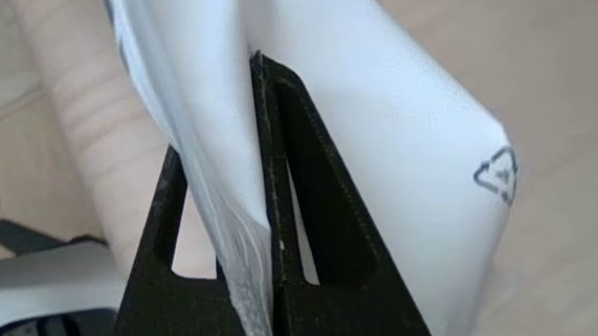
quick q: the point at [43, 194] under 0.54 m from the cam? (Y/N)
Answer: N
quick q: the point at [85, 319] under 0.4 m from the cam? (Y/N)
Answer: N
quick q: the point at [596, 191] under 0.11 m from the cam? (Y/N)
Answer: N
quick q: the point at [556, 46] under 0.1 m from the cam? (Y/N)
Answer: N
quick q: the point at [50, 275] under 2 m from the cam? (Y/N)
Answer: Y
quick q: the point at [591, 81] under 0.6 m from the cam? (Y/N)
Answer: Y
